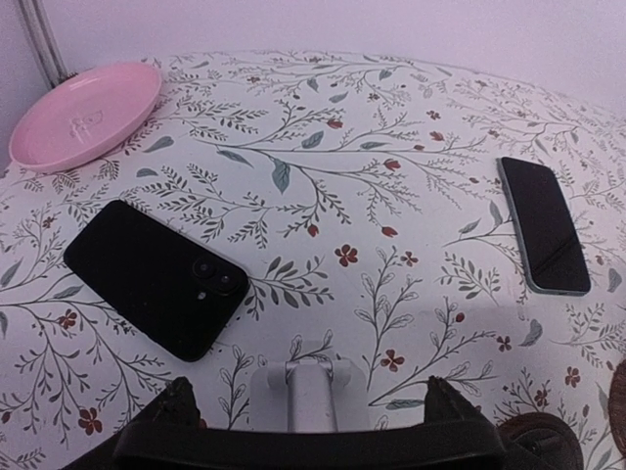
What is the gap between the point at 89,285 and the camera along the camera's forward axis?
20.3cm

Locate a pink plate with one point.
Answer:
(88, 113)

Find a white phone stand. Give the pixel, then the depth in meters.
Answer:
[309,394], 0.144 meters

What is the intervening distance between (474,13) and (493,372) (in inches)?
17.25

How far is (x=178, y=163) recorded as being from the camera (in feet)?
0.924

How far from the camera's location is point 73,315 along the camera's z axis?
0.193 m

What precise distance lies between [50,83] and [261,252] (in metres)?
0.500

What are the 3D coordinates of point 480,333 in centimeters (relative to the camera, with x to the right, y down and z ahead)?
(11.6, 7.0, 19.9)

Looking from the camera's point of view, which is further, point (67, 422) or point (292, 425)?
point (67, 422)

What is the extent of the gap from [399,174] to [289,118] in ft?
0.407

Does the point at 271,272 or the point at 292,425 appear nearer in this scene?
the point at 292,425

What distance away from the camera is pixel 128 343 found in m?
0.187

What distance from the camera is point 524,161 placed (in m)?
0.290

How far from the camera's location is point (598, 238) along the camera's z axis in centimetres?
25.0

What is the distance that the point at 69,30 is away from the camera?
357 mm

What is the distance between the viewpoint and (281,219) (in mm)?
248

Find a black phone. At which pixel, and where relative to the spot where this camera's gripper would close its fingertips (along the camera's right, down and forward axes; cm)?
[156,277], offset (-10.4, -2.0, 11.5)

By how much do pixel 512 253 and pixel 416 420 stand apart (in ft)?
0.507

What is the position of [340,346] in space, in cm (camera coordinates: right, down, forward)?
(1.9, 7.0, 19.5)

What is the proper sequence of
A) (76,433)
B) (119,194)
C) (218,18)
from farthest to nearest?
(218,18)
(119,194)
(76,433)
